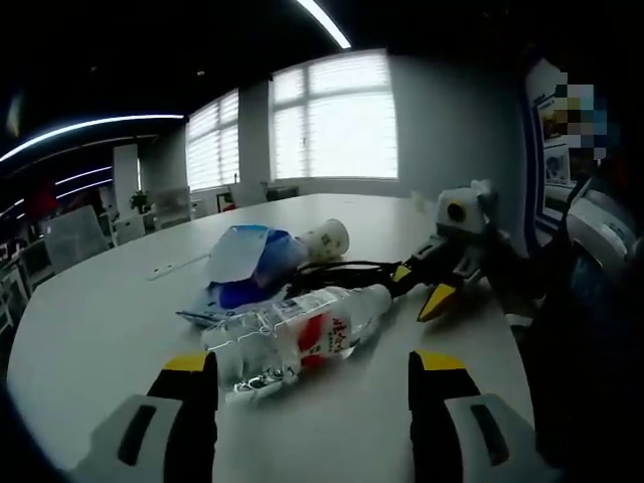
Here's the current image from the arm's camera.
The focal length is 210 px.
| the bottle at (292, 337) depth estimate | 14cm. |
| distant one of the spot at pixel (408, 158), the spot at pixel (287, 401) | The spot at pixel (408, 158). |
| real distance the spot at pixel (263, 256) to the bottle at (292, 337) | 14cm. |
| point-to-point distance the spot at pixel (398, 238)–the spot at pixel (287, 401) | 47cm. |
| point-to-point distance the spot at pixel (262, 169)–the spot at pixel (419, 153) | 219cm. |
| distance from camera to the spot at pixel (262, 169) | 294cm. |
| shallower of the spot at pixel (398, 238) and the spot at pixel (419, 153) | The spot at pixel (398, 238). |
